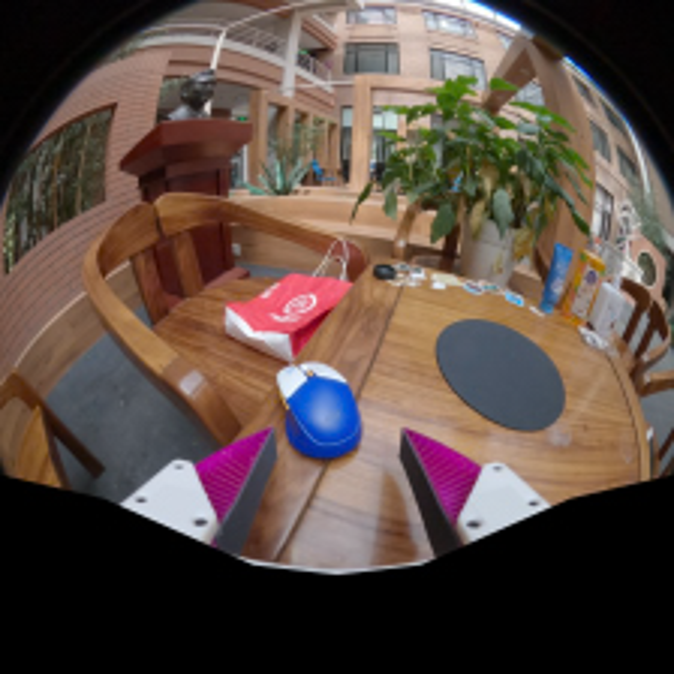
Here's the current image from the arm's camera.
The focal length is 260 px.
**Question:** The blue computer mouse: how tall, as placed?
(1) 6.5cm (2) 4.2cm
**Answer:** (2) 4.2cm

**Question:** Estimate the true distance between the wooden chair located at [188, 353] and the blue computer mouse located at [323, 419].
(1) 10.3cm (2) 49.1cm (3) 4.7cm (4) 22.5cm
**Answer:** (2) 49.1cm

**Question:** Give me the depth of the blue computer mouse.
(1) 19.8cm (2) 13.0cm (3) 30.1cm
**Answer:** (1) 19.8cm

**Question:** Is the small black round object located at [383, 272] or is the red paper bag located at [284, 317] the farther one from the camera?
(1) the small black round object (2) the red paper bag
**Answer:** (2) the red paper bag

